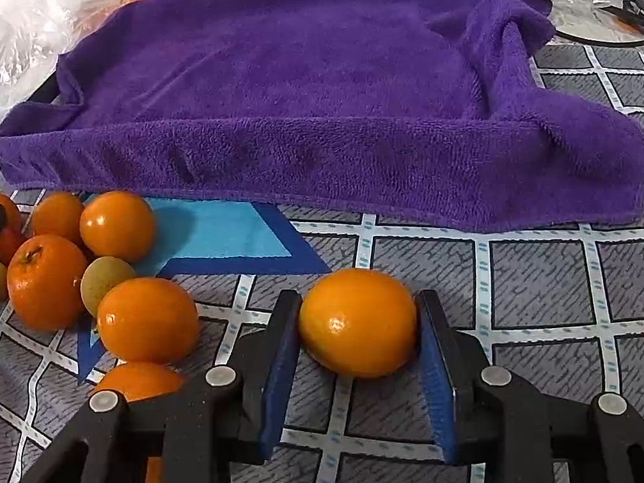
Question: Is the large orange located at (358,316)'s width under 20 mm?
Answer: no

